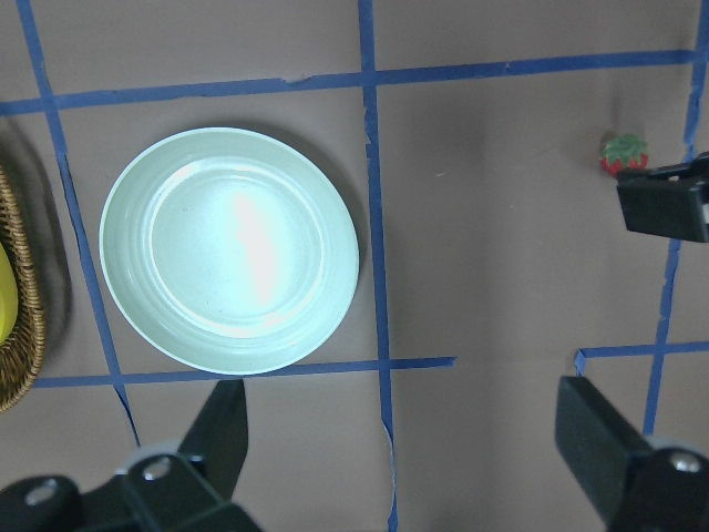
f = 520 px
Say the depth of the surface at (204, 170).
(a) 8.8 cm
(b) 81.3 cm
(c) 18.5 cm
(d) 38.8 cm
d
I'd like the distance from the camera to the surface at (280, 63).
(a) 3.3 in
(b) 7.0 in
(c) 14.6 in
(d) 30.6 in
c
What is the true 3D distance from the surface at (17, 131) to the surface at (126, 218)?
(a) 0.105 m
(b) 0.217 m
a
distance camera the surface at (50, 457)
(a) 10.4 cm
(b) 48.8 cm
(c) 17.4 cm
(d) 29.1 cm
b
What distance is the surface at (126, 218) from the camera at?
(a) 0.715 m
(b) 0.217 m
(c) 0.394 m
c
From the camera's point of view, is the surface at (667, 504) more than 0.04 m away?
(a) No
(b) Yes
b
